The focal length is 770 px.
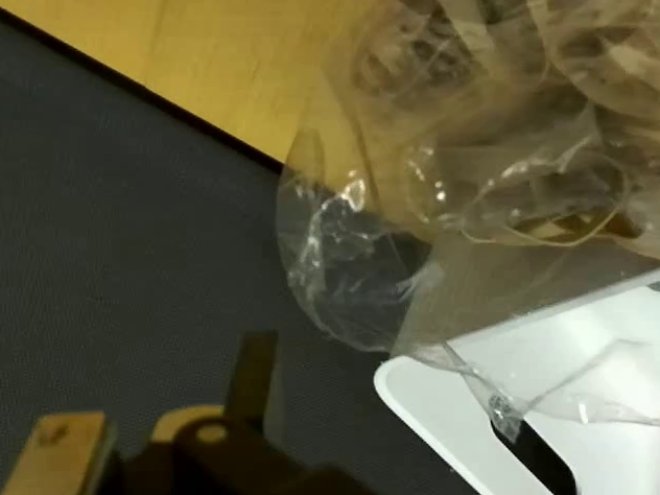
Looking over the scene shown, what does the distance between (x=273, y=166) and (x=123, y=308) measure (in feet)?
0.486

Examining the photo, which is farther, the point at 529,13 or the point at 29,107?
the point at 29,107

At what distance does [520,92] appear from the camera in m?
0.239

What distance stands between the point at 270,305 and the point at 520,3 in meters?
0.331

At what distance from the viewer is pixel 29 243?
0.489 metres

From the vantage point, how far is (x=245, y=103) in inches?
19.67

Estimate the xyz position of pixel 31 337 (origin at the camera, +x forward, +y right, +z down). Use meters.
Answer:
(0.458, -0.176, 0.054)

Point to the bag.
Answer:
[583, 111]

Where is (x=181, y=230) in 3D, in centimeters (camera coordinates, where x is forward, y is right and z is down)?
(53.9, -10.4, -1.2)

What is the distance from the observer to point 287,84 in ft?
1.578

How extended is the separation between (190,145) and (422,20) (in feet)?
1.076

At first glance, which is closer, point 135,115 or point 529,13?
point 529,13

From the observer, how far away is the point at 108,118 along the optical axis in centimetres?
55.4

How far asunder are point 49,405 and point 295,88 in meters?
0.239

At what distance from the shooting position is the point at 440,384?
44.1 cm

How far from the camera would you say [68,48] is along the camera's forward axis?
0.550 metres

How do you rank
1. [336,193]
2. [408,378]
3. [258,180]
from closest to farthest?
[336,193] < [408,378] < [258,180]

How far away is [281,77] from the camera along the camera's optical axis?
0.478 m
